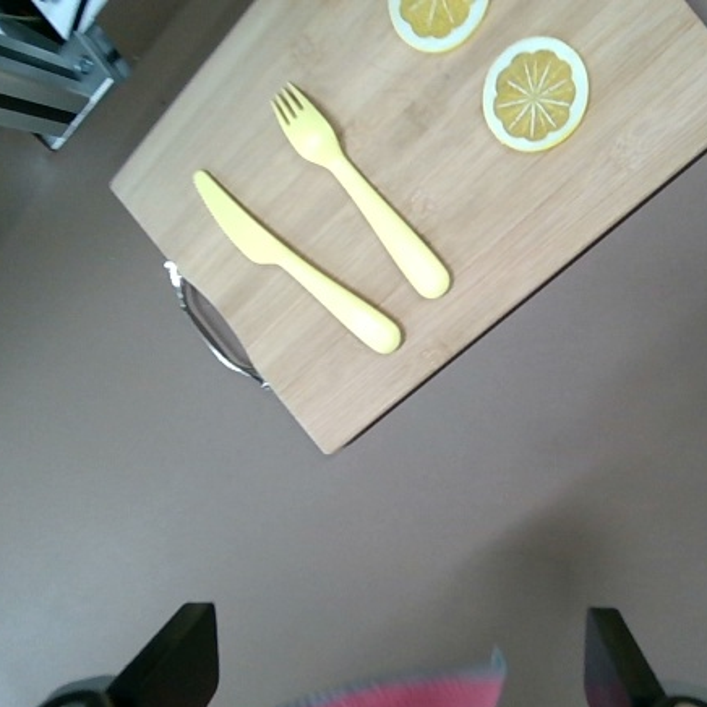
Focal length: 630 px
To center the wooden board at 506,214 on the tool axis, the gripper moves 1.8 inches right and 5.4 inches up.
